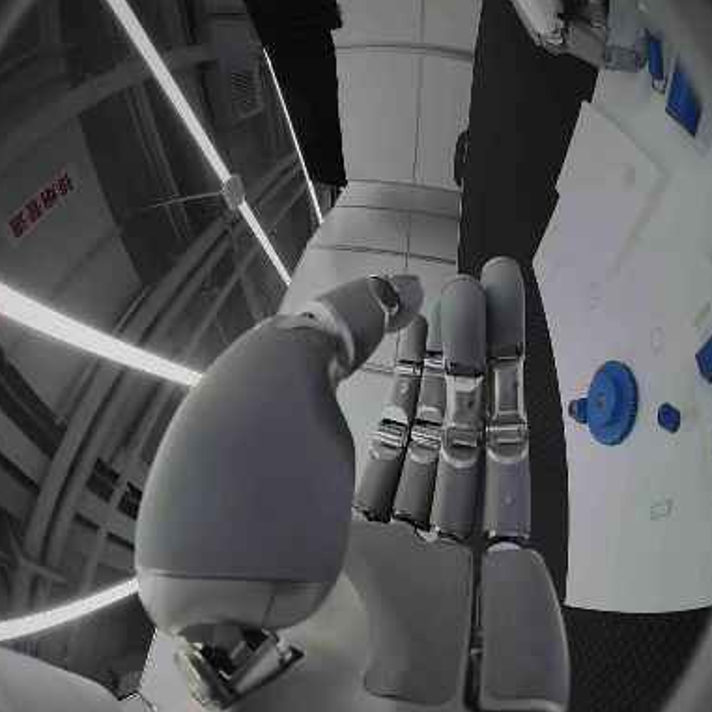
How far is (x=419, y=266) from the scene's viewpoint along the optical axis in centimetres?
198.9

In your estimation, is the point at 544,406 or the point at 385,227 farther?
the point at 385,227

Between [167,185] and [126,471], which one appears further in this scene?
[167,185]

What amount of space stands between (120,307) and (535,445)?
2529 mm

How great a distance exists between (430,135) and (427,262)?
829mm

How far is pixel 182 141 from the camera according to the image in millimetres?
2035

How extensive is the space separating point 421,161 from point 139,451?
304.0cm

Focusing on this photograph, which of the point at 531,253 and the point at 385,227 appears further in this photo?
the point at 385,227

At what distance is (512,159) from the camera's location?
1.467 feet

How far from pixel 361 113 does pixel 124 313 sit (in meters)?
2.346

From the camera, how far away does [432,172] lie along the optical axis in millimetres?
1939

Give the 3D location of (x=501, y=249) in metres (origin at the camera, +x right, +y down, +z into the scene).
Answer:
(0.334, -0.197, 0.514)

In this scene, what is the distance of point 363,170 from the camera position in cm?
218.0

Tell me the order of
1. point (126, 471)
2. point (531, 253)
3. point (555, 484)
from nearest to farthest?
1. point (555, 484)
2. point (531, 253)
3. point (126, 471)

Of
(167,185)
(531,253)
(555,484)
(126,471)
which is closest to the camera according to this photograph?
(555,484)

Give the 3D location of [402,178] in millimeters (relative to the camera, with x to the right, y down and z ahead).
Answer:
(433, -1286, 2089)

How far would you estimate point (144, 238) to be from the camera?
1.827m

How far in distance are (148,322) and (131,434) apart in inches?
34.11

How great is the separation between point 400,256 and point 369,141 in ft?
2.844

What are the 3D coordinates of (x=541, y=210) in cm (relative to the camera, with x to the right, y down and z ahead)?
(30.2, -19.2, 33.0)

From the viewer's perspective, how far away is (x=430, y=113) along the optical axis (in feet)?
4.999

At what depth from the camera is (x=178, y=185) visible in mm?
2105

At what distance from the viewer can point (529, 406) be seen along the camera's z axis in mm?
324
